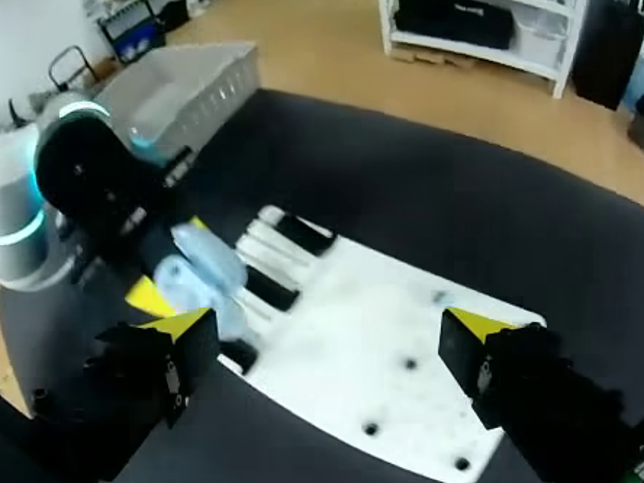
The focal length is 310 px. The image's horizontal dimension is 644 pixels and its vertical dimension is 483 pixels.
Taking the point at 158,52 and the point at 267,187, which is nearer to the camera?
the point at 267,187

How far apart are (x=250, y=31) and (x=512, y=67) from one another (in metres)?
2.354

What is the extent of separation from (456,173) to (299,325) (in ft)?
0.735

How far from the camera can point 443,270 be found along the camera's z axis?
0.261m

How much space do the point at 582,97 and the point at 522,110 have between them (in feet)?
1.837

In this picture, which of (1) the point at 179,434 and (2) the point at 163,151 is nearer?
(1) the point at 179,434

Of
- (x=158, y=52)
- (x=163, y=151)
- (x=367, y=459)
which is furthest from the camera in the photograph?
(x=158, y=52)

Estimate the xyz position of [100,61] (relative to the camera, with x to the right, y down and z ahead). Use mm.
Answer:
(-3156, -2340, 2881)

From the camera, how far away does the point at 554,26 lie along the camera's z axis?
3.432ft

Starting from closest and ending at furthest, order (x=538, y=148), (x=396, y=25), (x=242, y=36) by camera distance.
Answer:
(x=538, y=148) < (x=396, y=25) < (x=242, y=36)

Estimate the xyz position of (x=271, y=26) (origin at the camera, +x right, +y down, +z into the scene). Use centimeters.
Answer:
(-50.9, -199.2, 234.9)

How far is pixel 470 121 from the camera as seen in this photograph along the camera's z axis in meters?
1.317

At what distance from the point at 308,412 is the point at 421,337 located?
4.35 inches

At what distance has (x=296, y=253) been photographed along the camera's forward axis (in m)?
0.290

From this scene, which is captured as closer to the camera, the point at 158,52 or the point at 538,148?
the point at 158,52

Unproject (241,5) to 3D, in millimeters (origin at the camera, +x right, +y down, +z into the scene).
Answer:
(-1124, -3030, 3034)

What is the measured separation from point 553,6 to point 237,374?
1830 mm

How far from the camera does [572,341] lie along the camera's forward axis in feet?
0.652

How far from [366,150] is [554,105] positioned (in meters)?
1.679

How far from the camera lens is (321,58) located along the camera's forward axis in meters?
1.848

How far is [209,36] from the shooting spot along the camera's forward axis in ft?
8.551

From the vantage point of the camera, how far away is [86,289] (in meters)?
0.327

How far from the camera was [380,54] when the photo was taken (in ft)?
5.718
